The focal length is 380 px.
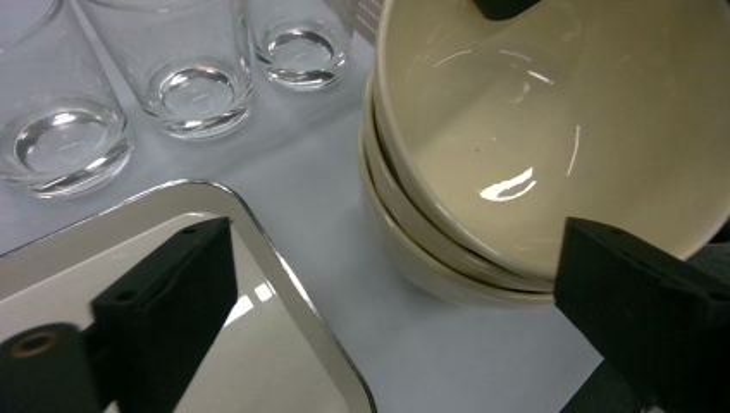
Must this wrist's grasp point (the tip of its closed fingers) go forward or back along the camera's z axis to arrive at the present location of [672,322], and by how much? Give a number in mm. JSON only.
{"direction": "back", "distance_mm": 53}

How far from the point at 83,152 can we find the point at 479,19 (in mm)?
194

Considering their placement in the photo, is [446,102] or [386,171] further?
[446,102]

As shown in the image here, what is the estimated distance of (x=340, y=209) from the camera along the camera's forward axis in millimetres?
209

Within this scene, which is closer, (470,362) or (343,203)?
(470,362)

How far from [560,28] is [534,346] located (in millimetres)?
147

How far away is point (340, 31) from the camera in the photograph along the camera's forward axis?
9.26 inches

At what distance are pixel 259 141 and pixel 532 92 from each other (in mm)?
152

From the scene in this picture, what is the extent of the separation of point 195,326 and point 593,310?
3.10 inches

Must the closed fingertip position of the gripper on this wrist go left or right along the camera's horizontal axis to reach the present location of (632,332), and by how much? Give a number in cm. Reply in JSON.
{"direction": "right", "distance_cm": 3.9}

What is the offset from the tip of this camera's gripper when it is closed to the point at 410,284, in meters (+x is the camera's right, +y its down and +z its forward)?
(0.014, 0.033, 0.078)

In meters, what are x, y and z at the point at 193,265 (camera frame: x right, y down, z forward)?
(-0.033, 0.011, 0.071)

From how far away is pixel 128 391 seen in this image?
60mm

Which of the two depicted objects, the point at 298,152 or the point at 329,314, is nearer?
the point at 329,314

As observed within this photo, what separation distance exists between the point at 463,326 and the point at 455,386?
0.03 m

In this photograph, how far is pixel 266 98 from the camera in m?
0.24

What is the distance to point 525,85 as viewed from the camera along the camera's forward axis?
0.560 ft

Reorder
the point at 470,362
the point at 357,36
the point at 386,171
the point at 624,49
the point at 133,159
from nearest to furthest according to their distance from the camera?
the point at 386,171 → the point at 624,49 → the point at 470,362 → the point at 133,159 → the point at 357,36

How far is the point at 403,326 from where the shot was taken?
181 mm

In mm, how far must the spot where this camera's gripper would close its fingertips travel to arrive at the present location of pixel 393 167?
20

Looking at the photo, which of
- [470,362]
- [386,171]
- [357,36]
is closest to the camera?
[386,171]

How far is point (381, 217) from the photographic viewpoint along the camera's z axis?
13.6cm

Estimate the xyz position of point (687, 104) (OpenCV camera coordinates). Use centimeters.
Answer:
(12.0, -3.8, 13.7)

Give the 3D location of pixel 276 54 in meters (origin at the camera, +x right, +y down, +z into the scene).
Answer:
(-0.056, -0.096, 0.233)

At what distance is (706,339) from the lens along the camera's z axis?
0.06 meters

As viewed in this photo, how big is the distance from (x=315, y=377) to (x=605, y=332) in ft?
0.40

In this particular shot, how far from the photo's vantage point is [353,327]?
6.98 inches
